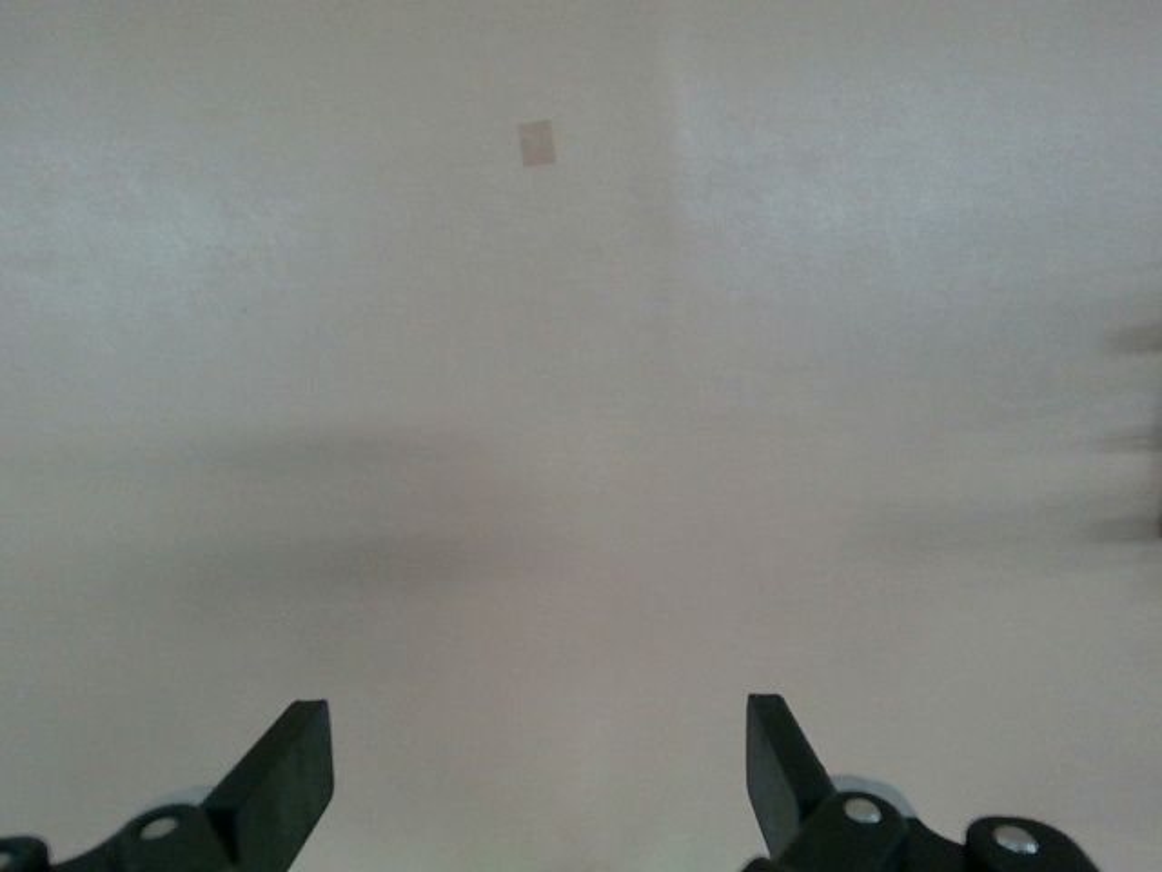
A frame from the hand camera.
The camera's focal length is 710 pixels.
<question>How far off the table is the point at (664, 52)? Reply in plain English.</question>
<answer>Its height is 0.0 centimetres.</answer>
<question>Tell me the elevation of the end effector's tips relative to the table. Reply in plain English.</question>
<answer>The drop is 38.8 centimetres.</answer>
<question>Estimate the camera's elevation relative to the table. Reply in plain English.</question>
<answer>The camera is at 53.7 centimetres.</answer>
